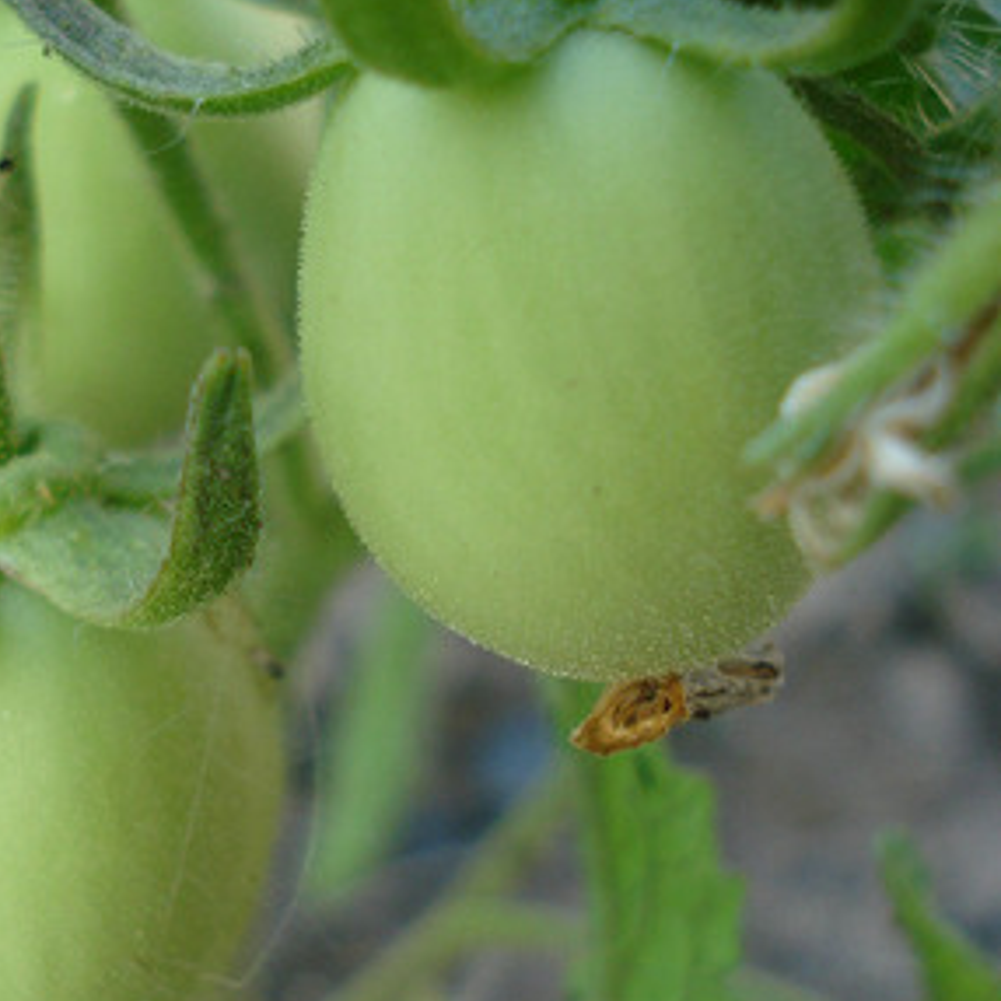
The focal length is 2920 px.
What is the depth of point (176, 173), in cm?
21.2
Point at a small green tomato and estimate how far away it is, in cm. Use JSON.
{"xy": [575, 341], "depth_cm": 15.9}
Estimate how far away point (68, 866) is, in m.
0.186
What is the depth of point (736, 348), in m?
0.159
